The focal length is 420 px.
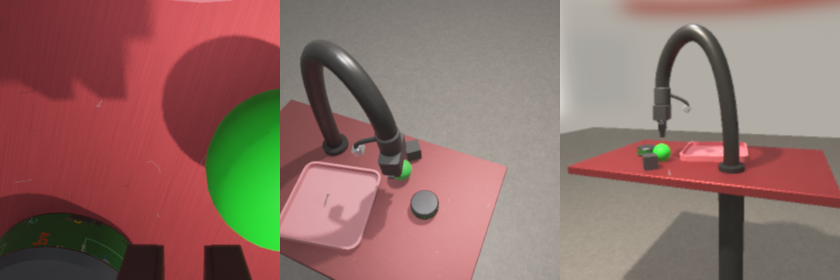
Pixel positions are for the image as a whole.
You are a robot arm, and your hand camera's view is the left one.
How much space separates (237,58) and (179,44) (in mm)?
26

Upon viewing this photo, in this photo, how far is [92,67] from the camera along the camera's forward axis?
19.1cm

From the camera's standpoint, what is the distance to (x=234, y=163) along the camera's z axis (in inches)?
5.86

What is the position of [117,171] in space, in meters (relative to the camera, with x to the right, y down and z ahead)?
(-0.011, 0.016, 0.215)

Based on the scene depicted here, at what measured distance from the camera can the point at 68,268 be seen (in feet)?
0.654

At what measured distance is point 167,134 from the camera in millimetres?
203

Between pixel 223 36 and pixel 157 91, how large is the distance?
1.51 inches

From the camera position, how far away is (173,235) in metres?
0.230

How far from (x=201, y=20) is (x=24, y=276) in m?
0.143

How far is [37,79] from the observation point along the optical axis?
19.6cm

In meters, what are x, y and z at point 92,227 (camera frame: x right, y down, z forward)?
(-0.024, 0.045, 0.217)

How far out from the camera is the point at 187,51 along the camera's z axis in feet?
0.605

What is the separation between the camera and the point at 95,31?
0.184 metres
